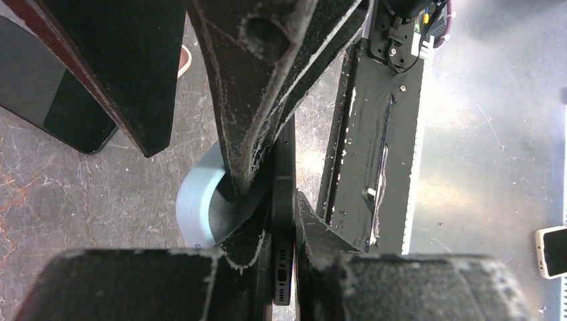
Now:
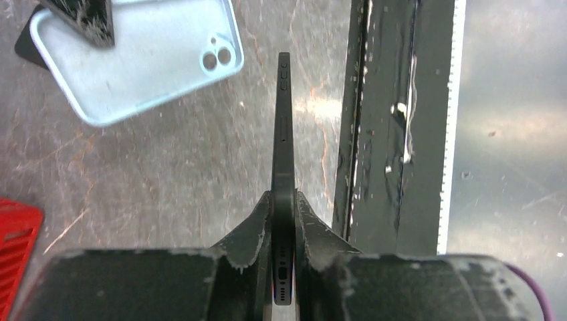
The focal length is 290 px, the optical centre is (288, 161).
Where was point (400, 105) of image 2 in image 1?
[370, 190]
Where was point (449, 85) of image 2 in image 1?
[411, 176]
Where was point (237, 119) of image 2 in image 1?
hidden
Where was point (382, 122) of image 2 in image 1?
[353, 204]
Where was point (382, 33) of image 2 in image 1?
[361, 122]
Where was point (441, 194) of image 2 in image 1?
hidden
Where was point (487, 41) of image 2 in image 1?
[440, 143]
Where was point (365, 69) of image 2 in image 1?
[344, 152]
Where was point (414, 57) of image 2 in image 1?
[385, 147]
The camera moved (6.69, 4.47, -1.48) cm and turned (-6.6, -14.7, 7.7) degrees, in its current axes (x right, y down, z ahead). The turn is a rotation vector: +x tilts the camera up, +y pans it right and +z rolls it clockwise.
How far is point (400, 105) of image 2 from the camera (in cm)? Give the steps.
In image 1: (370, 190)
Lens distortion: small
With the camera's turn undone = (370, 190) rotated by (6.6, 14.7, -7.7) degrees = (460, 140)
Parallax in x = 460 - 400 = 60 px
Pixels from centre = 460 - 288 = 172 px
Depth = (focal length * move right - pixels from centre * move ahead) / parallax = (290 * 6.69 - 172 * (-1.48)) / 60 = (1940.1 - (-254.56)) / 60 = 2194.66 / 60 = 36.6 cm
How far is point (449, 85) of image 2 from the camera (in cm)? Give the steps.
In image 1: (411, 176)
Lens distortion: small
With the camera's turn undone = (411, 176) rotated by (6.6, 14.7, -7.7) degrees = (511, 117)
Parallax in x = 511 - 449 = 62 px
Pixels from centre = 511 - 288 = 223 px
Depth = (focal length * move right - pixels from centre * move ahead) / parallax = (290 * 6.69 - 223 * (-1.48)) / 62 = (1940.1 - (-330.04)) / 62 = 2270.14 / 62 = 36.6 cm
